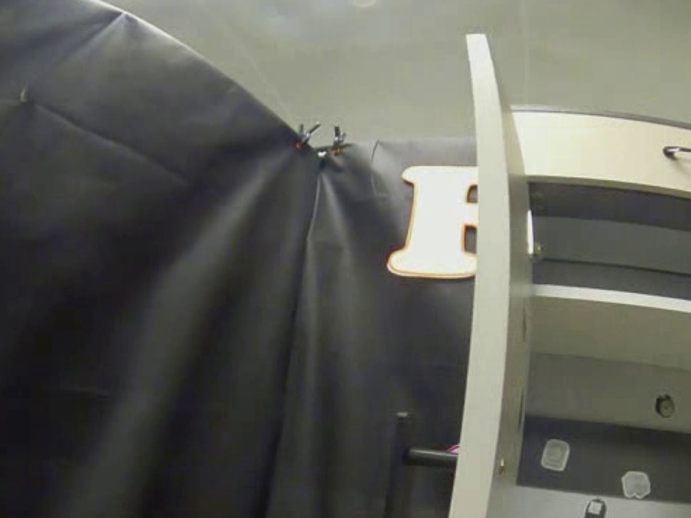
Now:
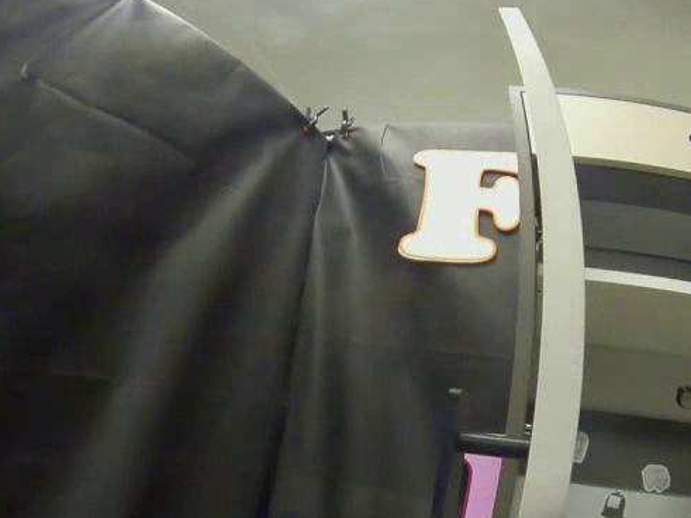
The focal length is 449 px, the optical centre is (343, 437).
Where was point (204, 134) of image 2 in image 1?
[199, 156]
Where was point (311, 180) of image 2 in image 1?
[304, 198]
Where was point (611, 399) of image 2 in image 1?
[590, 408]
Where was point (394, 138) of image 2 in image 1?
[384, 154]
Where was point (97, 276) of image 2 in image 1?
[100, 297]
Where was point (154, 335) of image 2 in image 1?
[153, 353]
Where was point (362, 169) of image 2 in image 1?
[353, 186]
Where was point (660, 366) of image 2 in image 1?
[646, 377]
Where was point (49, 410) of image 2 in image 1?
[57, 424]
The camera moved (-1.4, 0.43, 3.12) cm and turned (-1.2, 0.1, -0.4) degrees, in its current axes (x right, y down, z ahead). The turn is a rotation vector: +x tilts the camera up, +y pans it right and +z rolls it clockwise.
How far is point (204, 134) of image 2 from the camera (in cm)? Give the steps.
In image 1: (199, 156)
Lens distortion: too large to triangulate
Estimated depth ≈ 49.2 cm
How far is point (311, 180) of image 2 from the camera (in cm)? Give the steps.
In image 1: (304, 198)
Lens distortion: too large to triangulate
Estimated depth ≈ 77.2 cm
